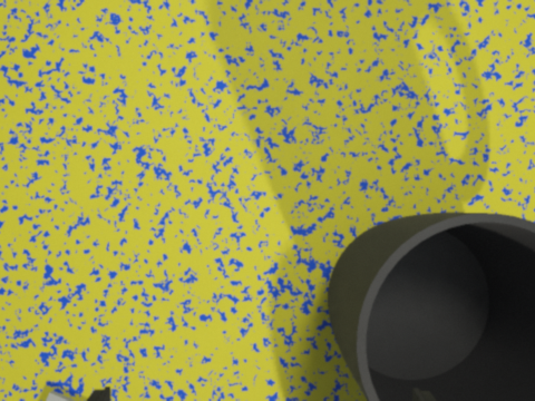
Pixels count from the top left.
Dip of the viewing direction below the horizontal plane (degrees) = 86
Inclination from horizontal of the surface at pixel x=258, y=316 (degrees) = 0
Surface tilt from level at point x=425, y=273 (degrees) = 0
